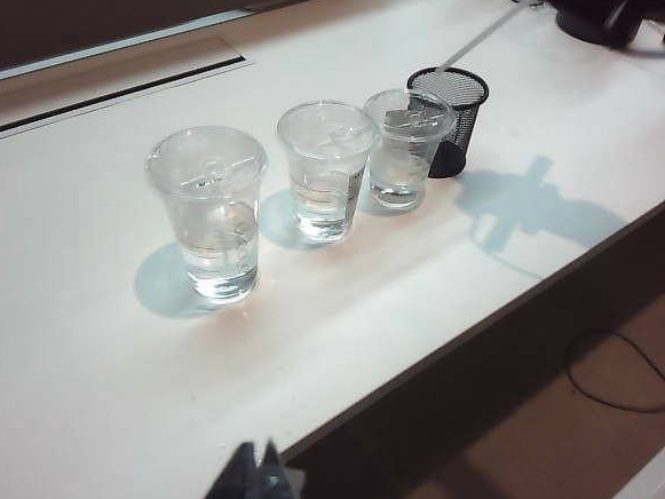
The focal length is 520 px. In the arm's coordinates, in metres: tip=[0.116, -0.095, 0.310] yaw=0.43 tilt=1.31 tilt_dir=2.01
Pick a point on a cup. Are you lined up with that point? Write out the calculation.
Cup: pixel (205, 171)
Spot straight below the gripper: below the image
Gap right in the image: about -0.078 m
Gap up in the image: about 0.294 m
Image right, in the arm's axes = (cos(yaw), sin(yaw)) = (cos(0.43), sin(0.43)) = (0.909, 0.417)
Image up, in the arm's axes = (-sin(yaw), cos(yaw)) = (-0.417, 0.909)
Move = gap right * image right + gap up * image up = -0.078 * (0.909, 0.417) + 0.294 * (-0.417, 0.909) = (-0.194, 0.235) m
Target = tip + move = (0.116, -0.095) + (-0.194, 0.235) = (-0.078, 0.140) m
Length of the move = sqrt((-0.194)^2 + 0.235^2) = 0.305 m
Lined up (within 0.02 m)? 0.305 >= 0.02, so no
